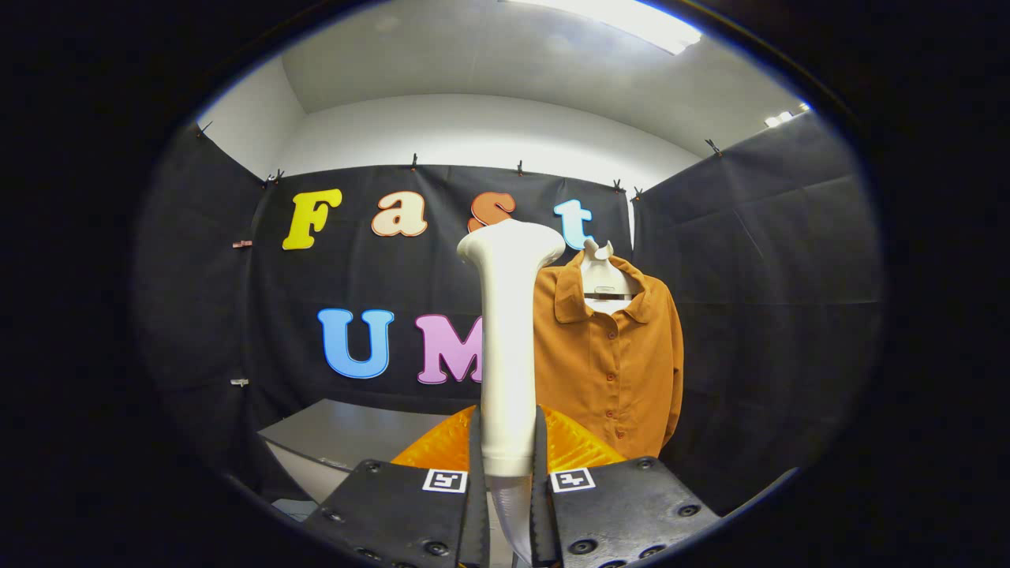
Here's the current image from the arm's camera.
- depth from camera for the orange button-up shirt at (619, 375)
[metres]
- 0.491 m
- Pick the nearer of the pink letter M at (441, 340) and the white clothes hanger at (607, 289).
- the white clothes hanger
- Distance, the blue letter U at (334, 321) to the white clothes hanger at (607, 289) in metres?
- 0.992 m
